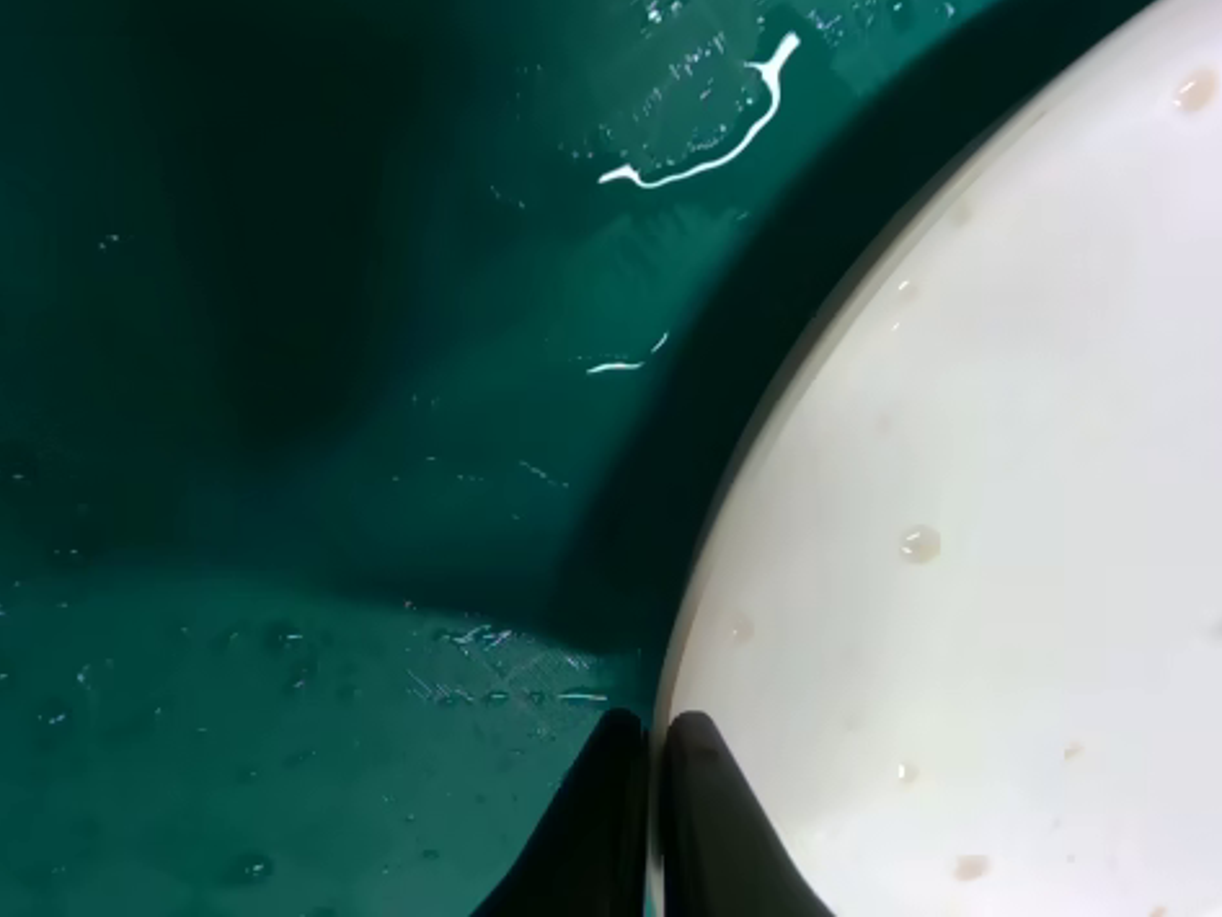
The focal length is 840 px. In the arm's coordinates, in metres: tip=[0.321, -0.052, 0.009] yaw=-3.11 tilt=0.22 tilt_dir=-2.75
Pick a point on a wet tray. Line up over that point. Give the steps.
Wet tray: at (213, 375)
Spot straight below the gripper: (622, 668)
Offset right in the image ≈ -0.043 m
Offset up in the image ≈ 0.042 m
Image right, in the arm's axes = (cos(yaw), sin(yaw)) = (cos(-3.11), sin(-3.11)) = (-1.000, -0.032)
Image up, in the arm's axes = (-sin(yaw), cos(yaw)) = (0.032, -1.000)
Move = offset right * image right + offset up * image up = -0.043 * (-1.000, -0.032) + 0.042 * (0.032, -1.000) = (0.044, -0.041) m
Target = tip + move = (0.321, -0.052) + (0.044, -0.041) = (0.365, -0.093) m
Distance to move = sqrt(0.044^2 + (-0.041)^2) = 0.060 m
Lined up already (within 0.02 m)? 0.060 >= 0.02, so no
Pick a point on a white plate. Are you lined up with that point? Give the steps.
White plate: at (1117, 453)
Spot straight below the gripper: (622, 668)
Offset right in the image ≈ 0.063 m
Offset up in the image ≈ 0.028 m
Image right, in the arm's axes = (cos(yaw), sin(yaw)) = (cos(-3.11), sin(-3.11)) = (-1.000, -0.032)
Image up, in the arm's axes = (-sin(yaw), cos(yaw)) = (0.032, -1.000)
Move = offset right * image right + offset up * image up = 0.063 * (-1.000, -0.032) + 0.028 * (0.032, -1.000) = (-0.062, -0.030) m
Target = tip + move = (0.321, -0.052) + (-0.062, -0.030) = (0.259, -0.082) m
Distance to move = sqrt((-0.062)^2 + (-0.030)^2) = 0.069 m
Lined up (within 0.02 m)? 0.069 >= 0.02, so no
